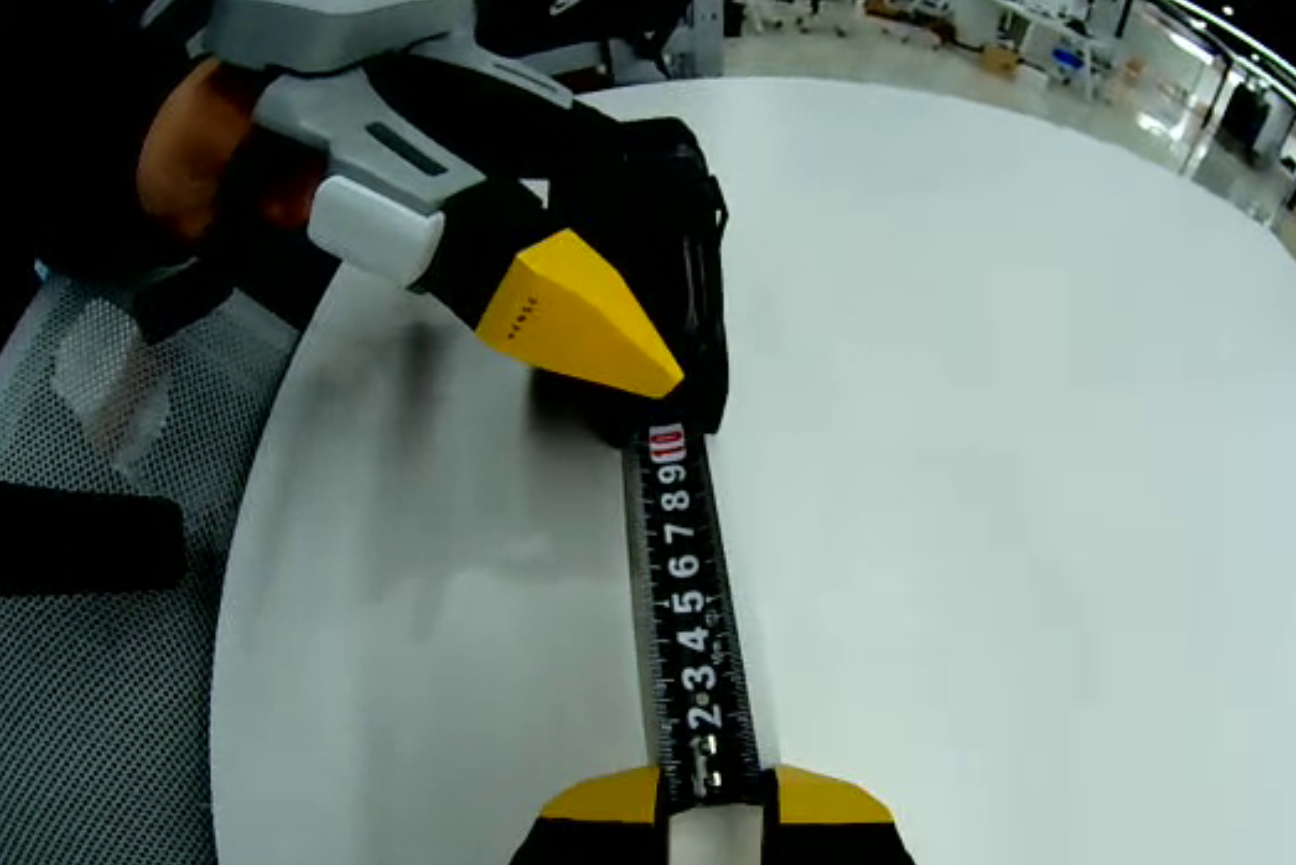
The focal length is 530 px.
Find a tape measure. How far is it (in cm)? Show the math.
Position in the image: (692, 663)
Edge pixels: (637, 625), (732, 609)
Apparent size = √((732 − 637)² + (625 − 609)²) = 96 px
Actual size ≈ 2.3 cm
Depth = focal length × actual size / apparent size = 530 × 2.3 / 96 = 12.7 cm
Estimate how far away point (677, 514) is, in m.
0.136
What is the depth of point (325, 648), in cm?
14.0
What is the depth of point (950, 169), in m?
0.254
